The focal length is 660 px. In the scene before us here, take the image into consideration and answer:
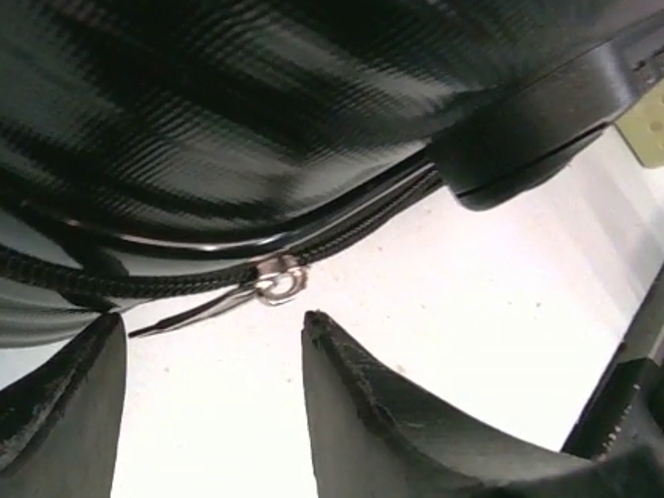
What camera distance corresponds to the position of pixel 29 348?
0.19m

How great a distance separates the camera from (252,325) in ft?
0.80

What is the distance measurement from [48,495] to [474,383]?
267mm

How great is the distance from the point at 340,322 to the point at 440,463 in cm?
20.8

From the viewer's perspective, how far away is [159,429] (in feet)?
0.68

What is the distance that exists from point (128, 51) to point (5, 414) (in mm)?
52

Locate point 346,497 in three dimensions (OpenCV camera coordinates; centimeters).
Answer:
(0.2, 3.4, 9.2)

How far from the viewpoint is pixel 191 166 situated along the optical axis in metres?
0.08

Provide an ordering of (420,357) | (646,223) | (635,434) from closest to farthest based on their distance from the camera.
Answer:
(420,357)
(635,434)
(646,223)

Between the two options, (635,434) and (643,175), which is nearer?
(635,434)

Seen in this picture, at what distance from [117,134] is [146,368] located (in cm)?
15.2

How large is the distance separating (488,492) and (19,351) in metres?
0.17

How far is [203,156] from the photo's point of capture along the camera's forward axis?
3.04 inches

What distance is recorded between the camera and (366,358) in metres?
0.12

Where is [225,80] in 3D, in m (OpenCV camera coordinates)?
(-0.011, -0.017, 0.064)

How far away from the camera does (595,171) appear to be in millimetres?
477

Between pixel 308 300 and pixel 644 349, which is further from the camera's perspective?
pixel 644 349

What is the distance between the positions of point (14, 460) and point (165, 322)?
0.15 meters

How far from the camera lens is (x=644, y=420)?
410 millimetres

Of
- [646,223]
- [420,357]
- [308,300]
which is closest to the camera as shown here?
[308,300]

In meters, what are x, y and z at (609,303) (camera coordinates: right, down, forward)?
(0.162, 0.033, 0.427)

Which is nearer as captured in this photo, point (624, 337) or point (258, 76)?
point (258, 76)

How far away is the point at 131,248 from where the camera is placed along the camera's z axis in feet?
0.32
